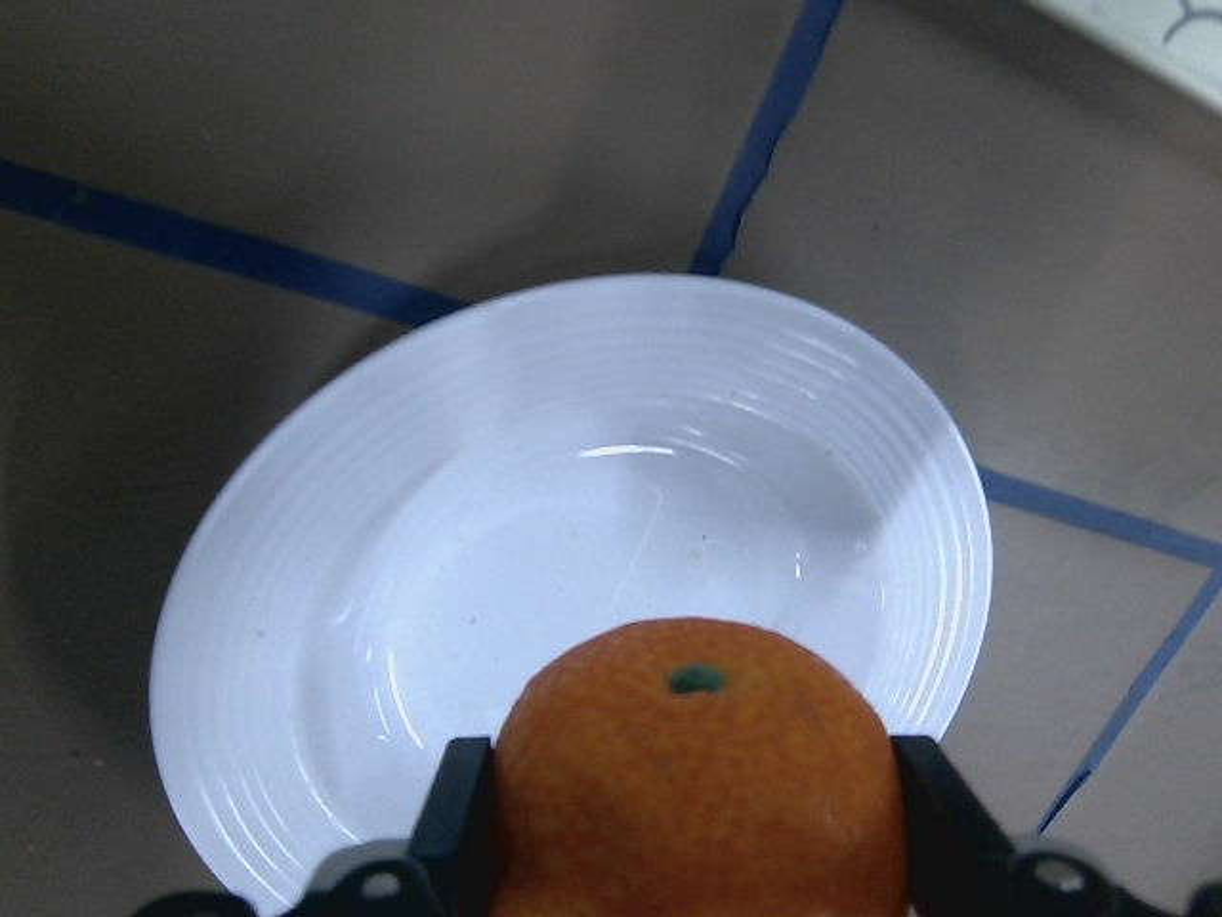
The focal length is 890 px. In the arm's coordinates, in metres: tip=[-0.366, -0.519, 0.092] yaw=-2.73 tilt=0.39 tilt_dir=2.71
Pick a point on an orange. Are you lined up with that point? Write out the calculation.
Orange: pixel (694, 768)
Spot straight below the gripper: (571, 542)
Error right in the picture ≈ -0.006 m (measured in the arm's xy plane; from this camera angle, the point appears right of the landing spot)
Error up in the picture ≈ 0.021 m (measured in the arm's xy plane; from this camera angle, the point appears below the landing spot)
Picture right, in the arm's axes = (cos(yaw), sin(yaw)) = (cos(-2.73), sin(-2.73)) = (-0.916, -0.400)
Picture up, in the arm's axes = (-sin(yaw), cos(yaw)) = (0.400, -0.916)
Move = error right × picture right + error up × picture up = -0.006 × (-0.916, -0.400) + 0.021 × (0.400, -0.916) = (0.014, -0.017) m
Target = tip + move = (-0.366, -0.519) + (0.014, -0.017) = (-0.352, -0.536) m
Length of the move = √(0.014² + (-0.017)²) = 0.022 m
Lined up (within 0.02 m)? 0.022 ≥ 0.02, so no
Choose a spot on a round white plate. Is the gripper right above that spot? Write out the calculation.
Round white plate: pixel (569, 459)
Spot straight below the gripper: (571, 542)
Error right in the picture ≈ -0.001 m
Error up in the picture ≈ 0.028 m
Picture right, in the arm's axes = (cos(yaw), sin(yaw)) = (cos(-2.73), sin(-2.73)) = (-0.916, -0.400)
Picture up, in the arm's axes = (-sin(yaw), cos(yaw)) = (0.400, -0.916)
Move = error right × picture right + error up × picture up = -0.001 × (-0.916, -0.400) + 0.028 × (0.400, -0.916) = (0.012, -0.025) m
Target = tip + move = (-0.366, -0.519) + (0.012, -0.025) = (-0.354, -0.544) m
Length of the move = √(0.012² + (-0.025)²) = 0.028 m
Lined up (within 0.02 m)? 0.028 ≥ 0.02, so no
